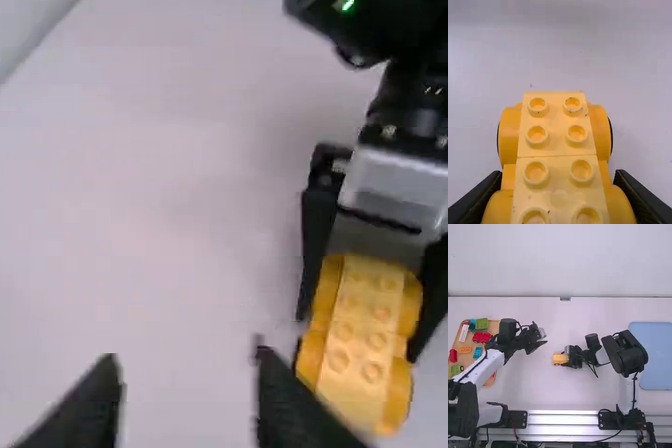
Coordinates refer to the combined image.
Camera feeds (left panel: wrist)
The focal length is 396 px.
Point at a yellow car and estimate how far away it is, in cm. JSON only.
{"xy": [361, 336], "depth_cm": 20.3}
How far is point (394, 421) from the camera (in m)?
0.191
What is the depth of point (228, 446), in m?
0.222
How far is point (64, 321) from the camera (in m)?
0.281
